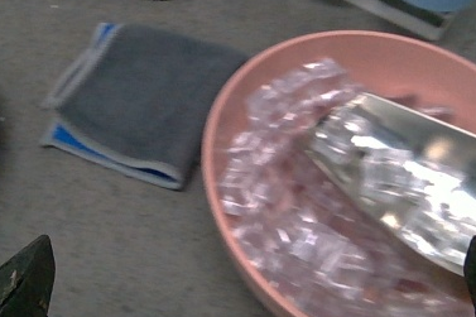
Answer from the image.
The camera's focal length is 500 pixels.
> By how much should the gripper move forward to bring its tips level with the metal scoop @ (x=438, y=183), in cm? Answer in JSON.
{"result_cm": 14.7}
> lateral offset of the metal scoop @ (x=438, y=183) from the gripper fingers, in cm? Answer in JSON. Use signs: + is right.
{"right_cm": 11.7}
